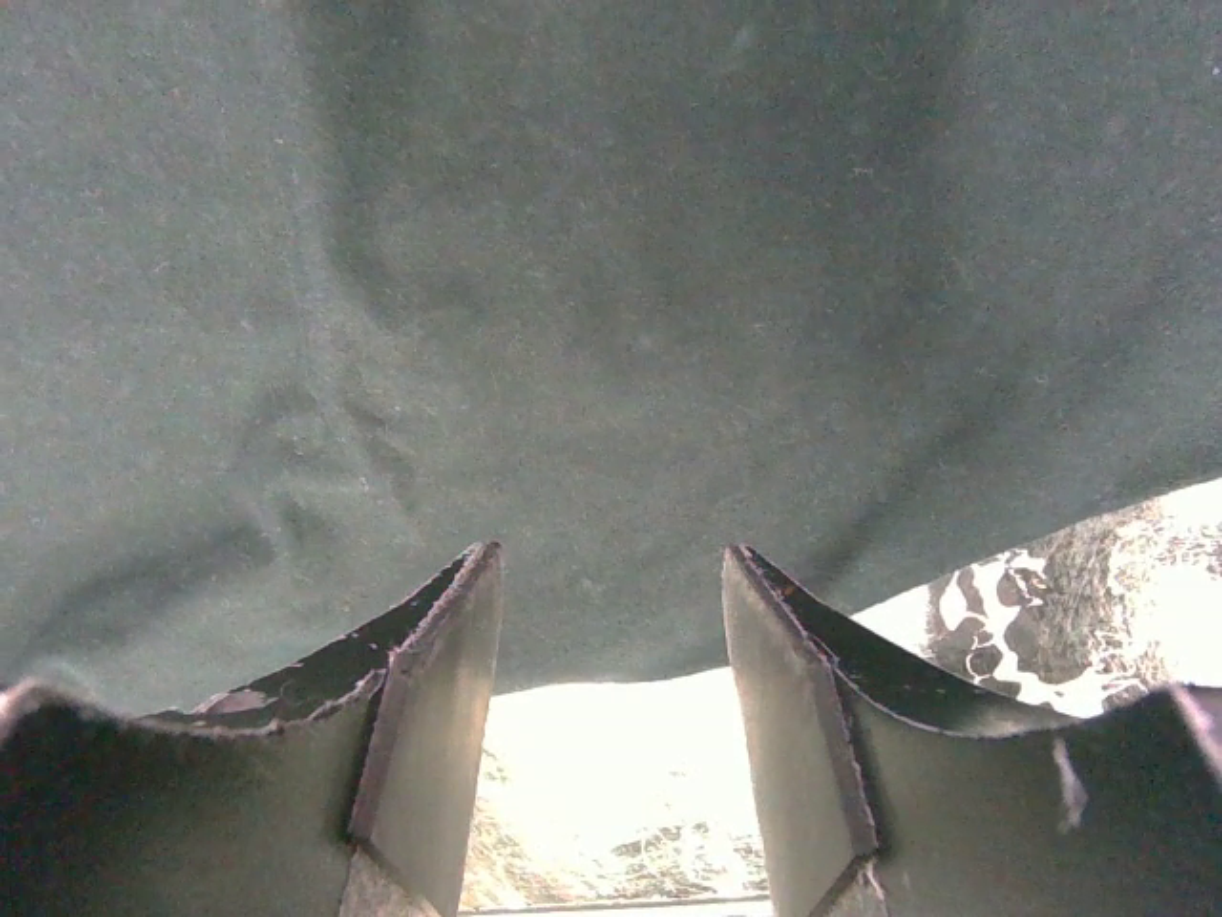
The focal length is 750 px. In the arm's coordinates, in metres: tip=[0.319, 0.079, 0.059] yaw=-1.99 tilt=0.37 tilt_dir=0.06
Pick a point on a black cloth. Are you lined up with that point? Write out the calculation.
Black cloth: at (617, 287)
Spot straight below the gripper: (645, 446)
Offset right in the picture ~ -0.007 m
Offset up in the picture ~ 0.042 m
Picture right, in the arm's axes = (cos(yaw), sin(yaw)) = (cos(-1.99), sin(-1.99)) = (-0.407, -0.913)
Picture up, in the arm's axes = (-sin(yaw), cos(yaw)) = (0.913, -0.407)
Move = offset right * picture right + offset up * picture up = -0.007 * (-0.407, -0.913) + 0.042 * (0.913, -0.407) = (0.041, -0.011) m
Target = tip + move = (0.319, 0.079) + (0.041, -0.011) = (0.360, 0.068) m
Length of the move = sqrt(0.041**2 + (-0.011)**2) = 0.042 m
Lined up (within 0.02 m)? 0.042 >= 0.02, so no
